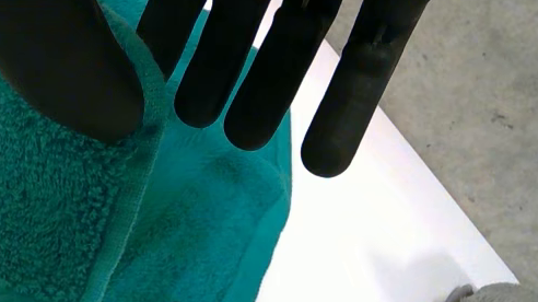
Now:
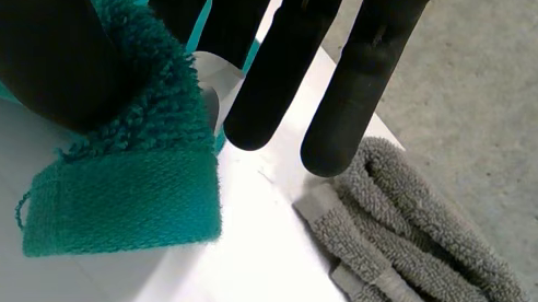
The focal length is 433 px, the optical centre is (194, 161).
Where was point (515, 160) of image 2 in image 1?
out of view
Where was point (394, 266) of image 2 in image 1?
out of view
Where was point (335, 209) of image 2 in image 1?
out of view
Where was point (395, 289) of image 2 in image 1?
out of view
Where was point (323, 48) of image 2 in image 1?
[411, 145]
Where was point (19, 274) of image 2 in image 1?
out of view
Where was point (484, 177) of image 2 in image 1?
out of view
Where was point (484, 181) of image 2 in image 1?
out of view
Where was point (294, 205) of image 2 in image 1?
out of view
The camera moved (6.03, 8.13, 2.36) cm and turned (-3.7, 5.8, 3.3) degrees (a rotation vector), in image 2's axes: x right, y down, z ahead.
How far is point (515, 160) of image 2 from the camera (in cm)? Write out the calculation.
Match in image 1: out of view, so can't triangulate
Depth ~ 56.7 cm
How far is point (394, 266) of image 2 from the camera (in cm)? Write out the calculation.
Match in image 1: out of view, so can't triangulate
Depth ~ 26.4 cm
